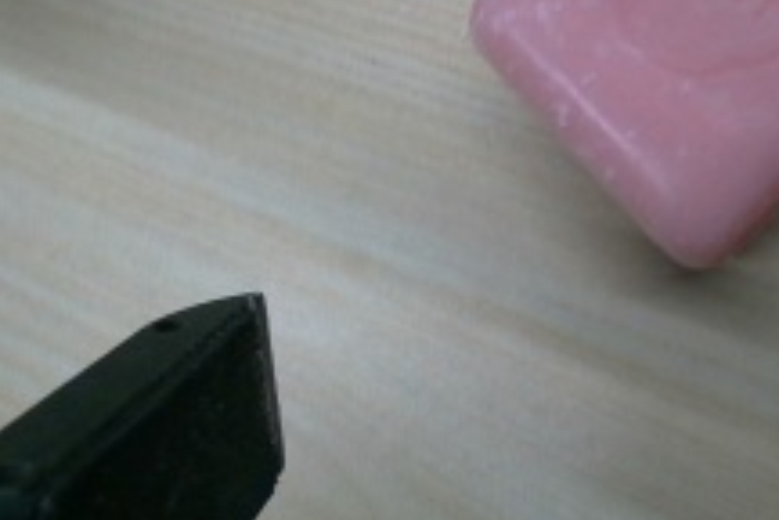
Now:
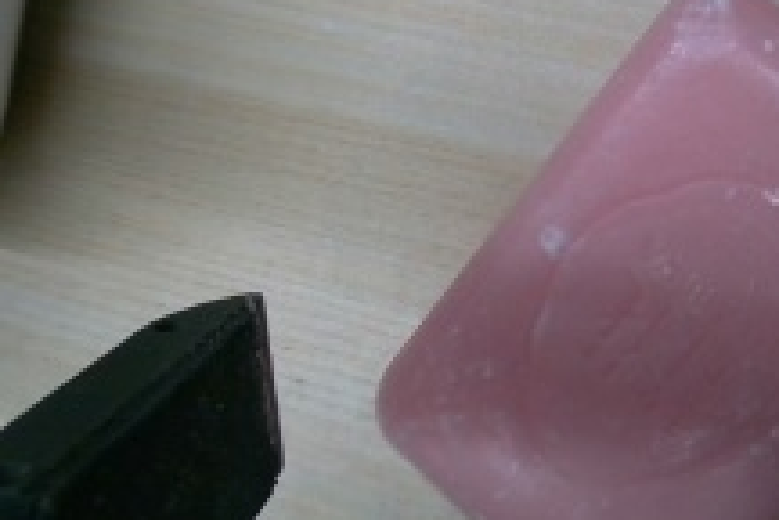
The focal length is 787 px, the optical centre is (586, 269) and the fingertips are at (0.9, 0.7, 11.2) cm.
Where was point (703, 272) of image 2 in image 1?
out of view
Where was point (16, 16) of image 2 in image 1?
out of view
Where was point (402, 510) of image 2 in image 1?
[458, 191]
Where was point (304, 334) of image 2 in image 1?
[388, 16]
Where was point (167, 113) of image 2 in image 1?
out of view
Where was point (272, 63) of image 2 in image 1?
out of view
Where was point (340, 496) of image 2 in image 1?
[398, 175]
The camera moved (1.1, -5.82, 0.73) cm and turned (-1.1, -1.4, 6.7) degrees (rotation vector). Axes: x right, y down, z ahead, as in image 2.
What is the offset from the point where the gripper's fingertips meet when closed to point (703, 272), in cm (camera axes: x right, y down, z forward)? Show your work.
Match in image 1: out of view, so can't triangulate
Depth ≈ 9.6 cm
Right of the camera = (x − centre x) × depth / focal length = (703 − 586) × 9.6 / 787 = 1.4 cm
Down from the camera = (y − centre y) × depth / focal length = (272 − 269) × 9.6 / 787 = 0.0 cm
Offset = (right, down, depth) − fingertips = (1.4, 0.0, 9.6) − (0.9, 0.7, 11.2) = (0.5, -0.7, -1.6) cm
Between the fingers? maybe
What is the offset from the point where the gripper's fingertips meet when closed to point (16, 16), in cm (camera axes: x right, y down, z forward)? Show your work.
Match in image 1: out of view, so can't triangulate
Depth ≈ 12.9 cm
Right of the camera ≈ -9.5 cm
Down from the camera ≈ -4.2 cm
Offset = (right, down, depth) − fingertips = (-9.5, -4.2, 12.9) − (0.9, 0.7, 11.2) = (-10.4, -4.9, 1.7) cm
Between the fingers? no
